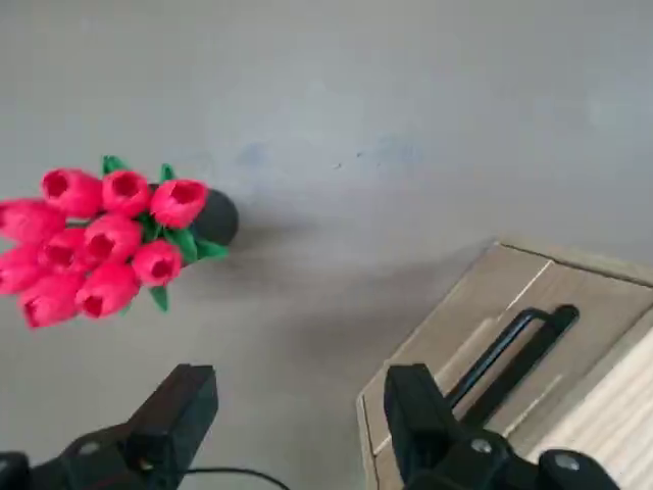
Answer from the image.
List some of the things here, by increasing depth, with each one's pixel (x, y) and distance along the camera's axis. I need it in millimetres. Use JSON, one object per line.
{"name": "pink tulip bouquet", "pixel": [90, 245], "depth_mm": 256}
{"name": "wooden box", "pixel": [592, 394], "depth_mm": 278}
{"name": "black vase", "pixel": [217, 223], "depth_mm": 509}

